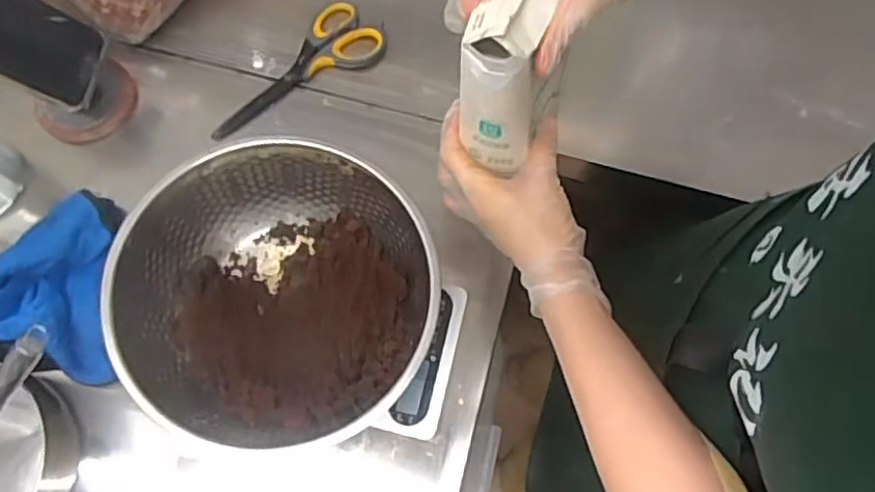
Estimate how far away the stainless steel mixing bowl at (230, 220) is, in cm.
52.8
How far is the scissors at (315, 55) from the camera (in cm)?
66.1
